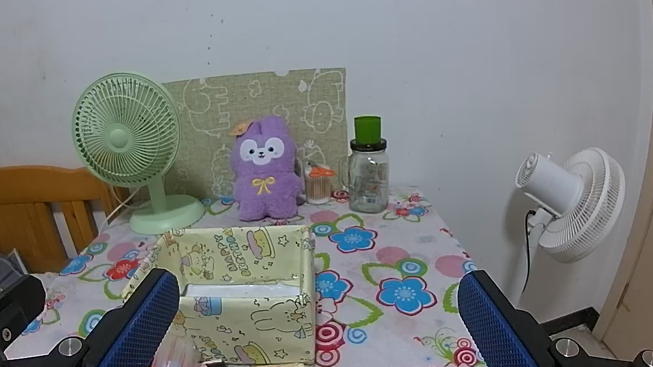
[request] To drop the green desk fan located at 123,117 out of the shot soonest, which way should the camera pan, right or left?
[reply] Right
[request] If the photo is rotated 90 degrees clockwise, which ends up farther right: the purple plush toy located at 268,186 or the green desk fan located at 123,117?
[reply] The green desk fan
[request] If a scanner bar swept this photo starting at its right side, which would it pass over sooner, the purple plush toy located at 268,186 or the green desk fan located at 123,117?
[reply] The purple plush toy
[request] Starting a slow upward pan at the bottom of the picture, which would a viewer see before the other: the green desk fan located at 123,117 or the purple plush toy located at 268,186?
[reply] The purple plush toy
